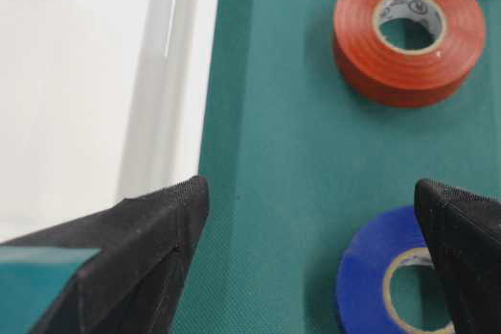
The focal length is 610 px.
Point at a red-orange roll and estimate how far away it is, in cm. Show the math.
Pixel: (397, 77)
Opposite edges: (333, 35), (485, 35)
Span in pixels = 485 - 333 = 152 px
Real span ≈ 7.4 cm
Distance = focal length × real span / span in pixels = 610 × 7.4 / 152 = 29.7 cm
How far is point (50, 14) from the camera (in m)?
0.31
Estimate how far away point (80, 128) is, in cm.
28.5
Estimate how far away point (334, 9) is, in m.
0.32
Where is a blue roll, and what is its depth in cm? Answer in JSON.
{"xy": [390, 242], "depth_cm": 25.5}
